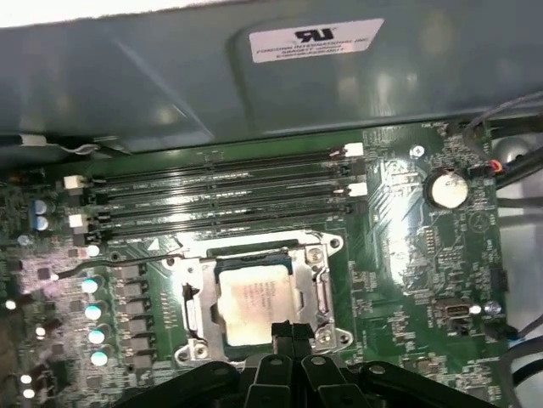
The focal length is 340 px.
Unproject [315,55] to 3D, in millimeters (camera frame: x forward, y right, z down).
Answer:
(89, 12, -40)

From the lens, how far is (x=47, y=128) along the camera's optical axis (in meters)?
0.136

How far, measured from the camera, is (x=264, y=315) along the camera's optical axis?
18.6cm

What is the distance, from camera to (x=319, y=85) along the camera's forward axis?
0.372ft

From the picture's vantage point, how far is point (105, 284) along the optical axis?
194mm

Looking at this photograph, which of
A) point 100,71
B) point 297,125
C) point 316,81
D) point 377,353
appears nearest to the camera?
point 100,71

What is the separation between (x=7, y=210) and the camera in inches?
7.60

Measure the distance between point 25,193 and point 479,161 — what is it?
263 millimetres

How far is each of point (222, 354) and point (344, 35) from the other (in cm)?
17.1

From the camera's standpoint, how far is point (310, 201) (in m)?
0.190

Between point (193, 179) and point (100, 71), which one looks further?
point (193, 179)

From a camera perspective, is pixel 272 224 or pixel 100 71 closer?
pixel 100 71

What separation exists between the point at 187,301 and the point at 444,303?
0.144 m

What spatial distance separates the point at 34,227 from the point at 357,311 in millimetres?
194

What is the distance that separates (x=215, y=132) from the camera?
0.552 feet

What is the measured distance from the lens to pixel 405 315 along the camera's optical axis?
0.639 ft

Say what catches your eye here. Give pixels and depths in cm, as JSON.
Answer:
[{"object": "cpu", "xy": [249, 301], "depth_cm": 18.6}, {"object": "metal-framed socket", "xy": [190, 310], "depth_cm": 18.7}, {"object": "green motherboard", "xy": [406, 246], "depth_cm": 19.3}]

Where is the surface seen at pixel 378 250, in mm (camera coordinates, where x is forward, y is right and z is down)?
(193, 62, 24)
